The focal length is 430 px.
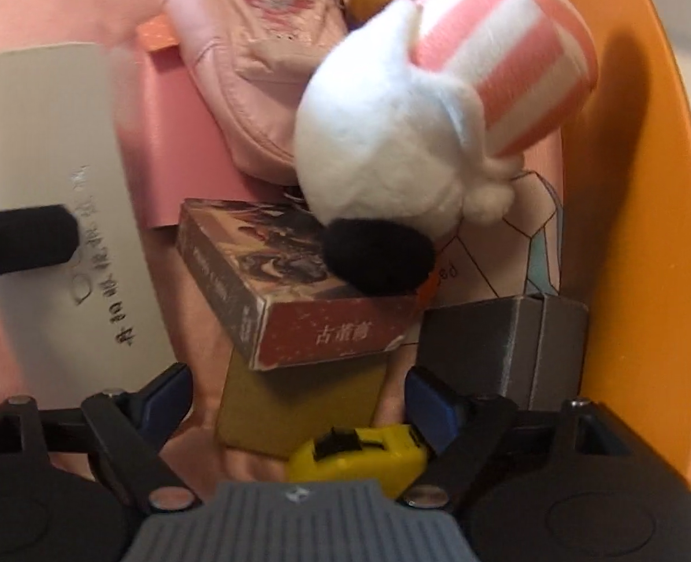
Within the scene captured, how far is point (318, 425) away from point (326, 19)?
182 mm

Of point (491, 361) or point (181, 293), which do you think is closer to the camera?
point (491, 361)

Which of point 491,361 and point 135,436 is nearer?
point 135,436

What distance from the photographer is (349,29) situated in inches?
7.63

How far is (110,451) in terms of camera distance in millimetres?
64

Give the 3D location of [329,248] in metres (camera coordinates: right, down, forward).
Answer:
(-0.005, -0.010, 0.130)

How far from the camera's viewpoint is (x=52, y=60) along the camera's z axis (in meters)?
0.104

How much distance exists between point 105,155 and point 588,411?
155 millimetres

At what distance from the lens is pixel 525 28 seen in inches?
3.43

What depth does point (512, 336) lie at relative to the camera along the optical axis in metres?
0.119

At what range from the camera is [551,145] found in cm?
18.7

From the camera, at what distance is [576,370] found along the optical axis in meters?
0.125

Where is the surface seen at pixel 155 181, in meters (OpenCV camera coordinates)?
(-0.084, -0.044, 0.177)

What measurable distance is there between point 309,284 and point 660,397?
97 millimetres

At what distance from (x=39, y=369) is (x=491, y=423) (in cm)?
12.9

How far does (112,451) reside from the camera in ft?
0.211

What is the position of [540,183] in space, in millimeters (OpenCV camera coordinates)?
(90, -44, 182)

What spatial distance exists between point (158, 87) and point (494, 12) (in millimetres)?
151

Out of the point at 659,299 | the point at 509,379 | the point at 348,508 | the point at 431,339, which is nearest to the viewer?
the point at 348,508

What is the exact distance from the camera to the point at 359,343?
0.454 feet

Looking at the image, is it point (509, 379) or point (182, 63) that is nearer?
point (509, 379)

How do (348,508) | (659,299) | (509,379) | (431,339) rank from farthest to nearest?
(431,339) → (509,379) → (659,299) → (348,508)

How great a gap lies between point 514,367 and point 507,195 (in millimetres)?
51
